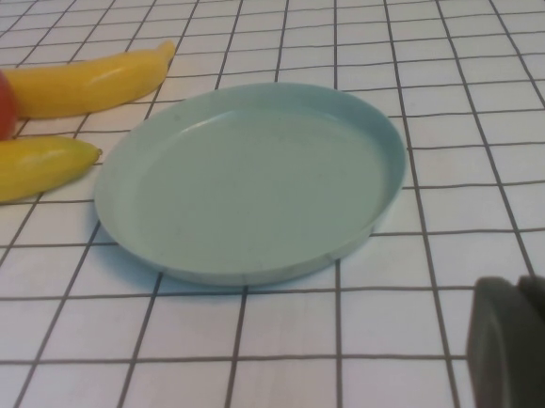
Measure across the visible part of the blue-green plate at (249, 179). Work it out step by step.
Physical size ≈ 18.8 cm
Edges: (95, 203), (406, 167)
Size in pixels = sqrt((406 - 95)^2 + (203 - 167)^2) = 313 px
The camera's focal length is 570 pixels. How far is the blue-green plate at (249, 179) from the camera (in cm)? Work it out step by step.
Depth = focal length * physical size / size in pixels = 570 * 18.8 / 313 = 34.2 cm
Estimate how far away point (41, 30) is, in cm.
61.1
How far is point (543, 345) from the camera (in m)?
0.078
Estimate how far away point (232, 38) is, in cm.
55.2
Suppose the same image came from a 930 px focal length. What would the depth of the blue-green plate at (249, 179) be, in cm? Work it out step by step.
Depth = focal length * physical size / size in pixels = 930 * 18.8 / 313 = 55.9 cm
